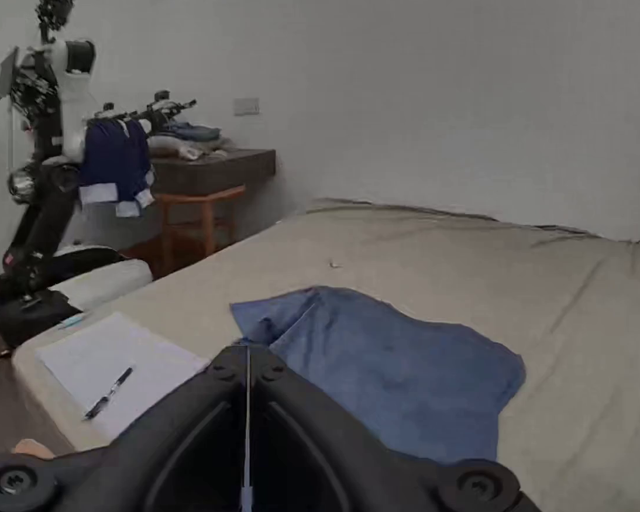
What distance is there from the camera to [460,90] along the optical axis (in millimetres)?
1251

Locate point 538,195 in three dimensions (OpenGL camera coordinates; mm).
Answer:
(977, 223, -1276)

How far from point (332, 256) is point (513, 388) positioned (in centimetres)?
63.6

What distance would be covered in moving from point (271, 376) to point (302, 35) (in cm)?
172.4

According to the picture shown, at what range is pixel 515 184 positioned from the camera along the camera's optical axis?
4.276ft

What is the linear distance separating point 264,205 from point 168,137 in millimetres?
670

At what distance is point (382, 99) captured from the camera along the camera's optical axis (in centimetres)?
139.6

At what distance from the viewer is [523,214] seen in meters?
1.333

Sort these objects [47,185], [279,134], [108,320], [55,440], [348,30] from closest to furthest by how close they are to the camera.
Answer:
[55,440], [108,320], [47,185], [348,30], [279,134]

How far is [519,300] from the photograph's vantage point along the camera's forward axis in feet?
2.482

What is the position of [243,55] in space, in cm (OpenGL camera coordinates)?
(-38.7, 109.2, -155.7)

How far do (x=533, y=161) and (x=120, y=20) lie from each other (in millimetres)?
2388

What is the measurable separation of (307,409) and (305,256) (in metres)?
0.922

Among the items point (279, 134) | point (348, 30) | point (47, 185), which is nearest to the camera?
point (47, 185)

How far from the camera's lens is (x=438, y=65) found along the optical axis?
1.242 metres

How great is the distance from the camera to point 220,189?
4.446ft

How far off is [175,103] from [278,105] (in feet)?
1.960

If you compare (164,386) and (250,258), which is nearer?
(164,386)

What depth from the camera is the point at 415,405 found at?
0.480 meters

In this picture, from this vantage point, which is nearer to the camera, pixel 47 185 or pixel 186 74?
pixel 47 185

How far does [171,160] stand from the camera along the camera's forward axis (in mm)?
1295

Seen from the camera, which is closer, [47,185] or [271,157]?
[47,185]

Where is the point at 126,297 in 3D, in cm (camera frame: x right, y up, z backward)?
(-46.3, -11.5, -71.3)
